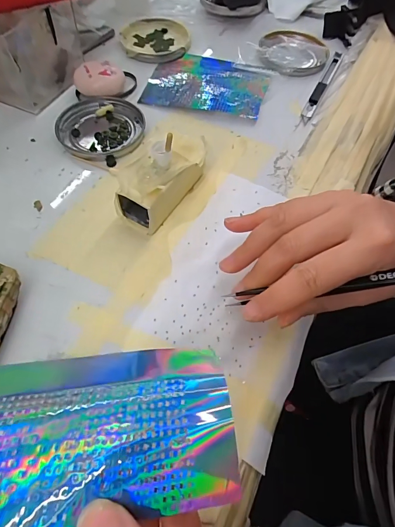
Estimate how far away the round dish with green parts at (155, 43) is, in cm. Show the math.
Opposite edges: (120, 40), (191, 40)
Actual size: about 8.3 cm
Apparent size = 191 - 120 = 71 px
Focal length: about 340 px
Depth = focal length * actual size / apparent size = 340 * 8.3 / 71 = 39.7 cm
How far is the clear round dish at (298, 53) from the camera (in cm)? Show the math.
Opposite edges: (258, 44), (328, 58)
Actual size: about 8.2 cm
Apparent size = sqrt((328 - 258)^2 + (58 - 44)^2) = 71 px
Depth = focal length * actual size / apparent size = 340 * 8.2 / 71 = 39.3 cm
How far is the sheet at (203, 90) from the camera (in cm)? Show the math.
Opposite edges: (150, 76), (265, 93)
Actual size: about 12.4 cm
Apparent size = sqrt((265 - 150)^2 + (93 - 76)^2) = 116 px
Depth = focal length * actual size / apparent size = 340 * 12.4 / 116 = 36.3 cm
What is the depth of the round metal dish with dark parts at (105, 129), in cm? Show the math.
Opposite edges: (54, 129), (145, 129)
Actual size: about 8.5 cm
Apparent size = 145 - 54 = 91 px
Depth = focal length * actual size / apparent size = 340 * 8.5 / 91 = 31.8 cm
